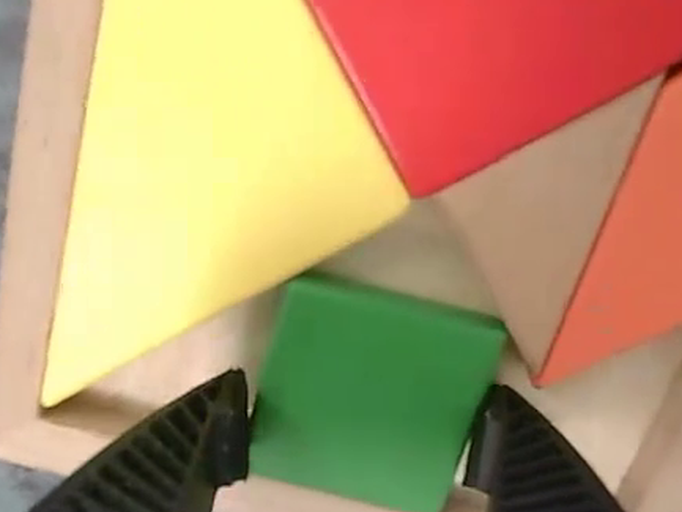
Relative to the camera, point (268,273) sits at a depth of 0.11 m.
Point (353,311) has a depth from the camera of 0.11 m.
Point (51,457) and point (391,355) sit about 0.06 m from each other.
